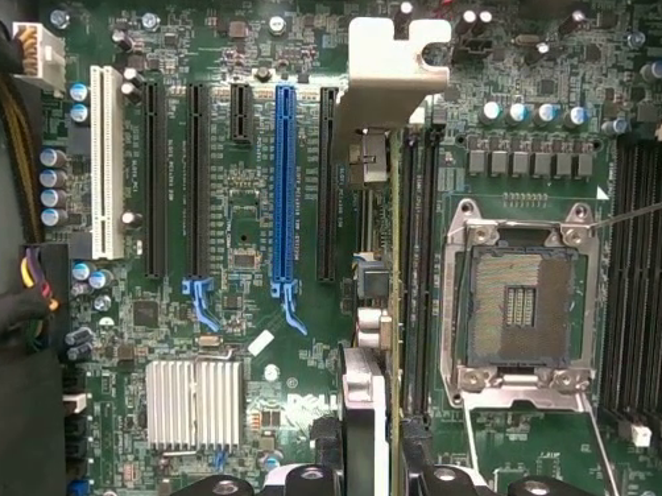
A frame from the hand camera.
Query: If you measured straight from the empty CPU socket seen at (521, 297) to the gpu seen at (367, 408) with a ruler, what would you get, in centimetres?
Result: 14.8
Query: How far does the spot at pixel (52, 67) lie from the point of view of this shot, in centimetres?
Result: 23.3
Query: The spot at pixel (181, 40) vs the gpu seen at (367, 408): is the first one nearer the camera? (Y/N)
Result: N
